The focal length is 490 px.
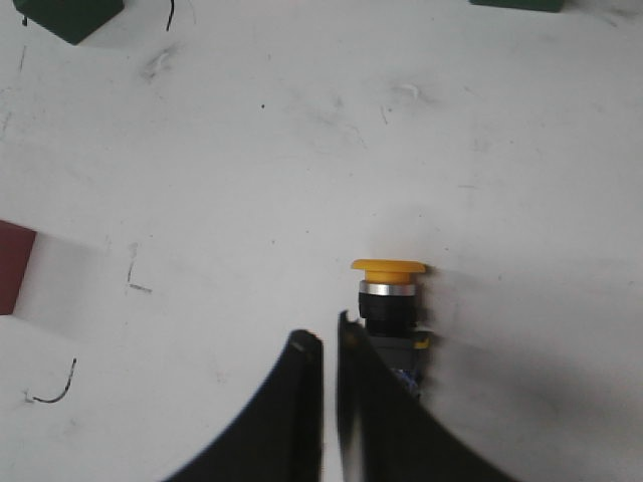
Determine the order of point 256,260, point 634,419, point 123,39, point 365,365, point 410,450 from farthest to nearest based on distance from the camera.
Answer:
point 123,39
point 256,260
point 634,419
point 365,365
point 410,450

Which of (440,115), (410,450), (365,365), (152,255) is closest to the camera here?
(410,450)

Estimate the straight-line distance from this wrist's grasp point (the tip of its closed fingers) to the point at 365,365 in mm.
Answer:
26

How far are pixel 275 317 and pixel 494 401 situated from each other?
0.416 feet

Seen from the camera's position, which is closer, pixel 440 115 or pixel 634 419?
pixel 634 419

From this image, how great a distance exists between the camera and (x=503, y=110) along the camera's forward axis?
271 mm

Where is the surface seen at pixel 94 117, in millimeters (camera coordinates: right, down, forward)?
(-156, -78, 349)

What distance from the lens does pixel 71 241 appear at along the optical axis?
1.120 feet

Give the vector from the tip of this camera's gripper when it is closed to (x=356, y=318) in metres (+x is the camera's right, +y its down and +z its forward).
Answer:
(0.018, 0.019, 0.164)

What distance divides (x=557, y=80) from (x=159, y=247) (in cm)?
25.4

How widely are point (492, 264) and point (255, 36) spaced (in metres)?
0.203

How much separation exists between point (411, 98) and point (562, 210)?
0.102 m

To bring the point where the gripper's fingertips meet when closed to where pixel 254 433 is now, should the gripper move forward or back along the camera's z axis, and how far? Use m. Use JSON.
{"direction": "back", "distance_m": 0.044}

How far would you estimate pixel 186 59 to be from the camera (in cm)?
33.2

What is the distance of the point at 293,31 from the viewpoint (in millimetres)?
312

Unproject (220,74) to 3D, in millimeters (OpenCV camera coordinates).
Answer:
(-64, -101, 324)

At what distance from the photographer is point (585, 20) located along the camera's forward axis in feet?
0.865

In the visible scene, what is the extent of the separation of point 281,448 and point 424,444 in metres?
0.020

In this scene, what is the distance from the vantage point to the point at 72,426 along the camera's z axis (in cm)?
32.3

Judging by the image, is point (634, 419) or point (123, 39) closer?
point (634, 419)

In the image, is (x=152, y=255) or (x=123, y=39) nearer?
(x=152, y=255)

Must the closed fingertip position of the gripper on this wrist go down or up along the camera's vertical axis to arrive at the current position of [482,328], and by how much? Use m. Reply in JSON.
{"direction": "down", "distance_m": 0.020}

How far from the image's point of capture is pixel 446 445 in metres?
0.069

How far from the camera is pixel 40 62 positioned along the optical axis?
14.47 inches

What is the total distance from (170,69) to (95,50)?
64mm

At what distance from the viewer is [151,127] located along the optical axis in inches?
13.17

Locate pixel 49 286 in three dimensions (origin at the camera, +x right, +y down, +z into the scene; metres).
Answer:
(-0.184, 0.039, 0.342)
